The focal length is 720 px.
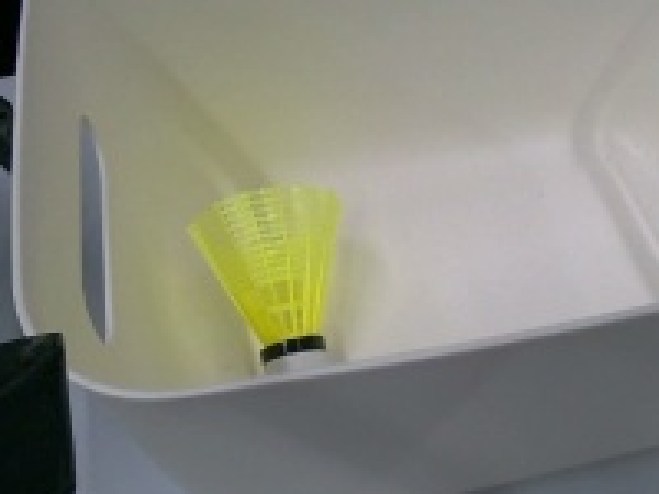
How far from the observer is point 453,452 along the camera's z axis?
0.20m

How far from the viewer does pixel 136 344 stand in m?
0.23

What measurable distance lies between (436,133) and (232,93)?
0.10 meters

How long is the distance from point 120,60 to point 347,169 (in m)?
0.12

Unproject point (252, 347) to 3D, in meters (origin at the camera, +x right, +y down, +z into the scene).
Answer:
(-0.033, 0.043, 0.305)

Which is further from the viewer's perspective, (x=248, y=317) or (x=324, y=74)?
(x=324, y=74)

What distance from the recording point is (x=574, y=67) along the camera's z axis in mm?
337

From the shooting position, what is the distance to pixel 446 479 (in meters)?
0.23

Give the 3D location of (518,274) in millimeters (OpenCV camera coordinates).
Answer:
(86, 13, 321)

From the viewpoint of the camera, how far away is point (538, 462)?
9.43 inches

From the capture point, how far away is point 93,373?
18.2cm

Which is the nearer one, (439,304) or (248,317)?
(248,317)

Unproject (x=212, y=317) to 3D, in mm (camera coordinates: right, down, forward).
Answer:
(-49, 30, 301)

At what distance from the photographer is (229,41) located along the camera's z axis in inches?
11.56

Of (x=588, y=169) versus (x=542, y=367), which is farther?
(x=588, y=169)

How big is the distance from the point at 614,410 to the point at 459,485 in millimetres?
64

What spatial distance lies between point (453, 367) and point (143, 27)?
7.51 inches

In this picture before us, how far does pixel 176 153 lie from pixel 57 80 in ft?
0.30

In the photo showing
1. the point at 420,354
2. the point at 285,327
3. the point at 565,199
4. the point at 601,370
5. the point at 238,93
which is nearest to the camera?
the point at 420,354

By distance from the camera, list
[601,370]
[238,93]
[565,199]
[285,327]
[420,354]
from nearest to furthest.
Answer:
[420,354] → [601,370] → [285,327] → [238,93] → [565,199]

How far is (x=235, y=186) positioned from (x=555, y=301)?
0.16 m

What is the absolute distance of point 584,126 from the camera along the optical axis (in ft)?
1.17

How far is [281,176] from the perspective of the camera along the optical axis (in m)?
0.35
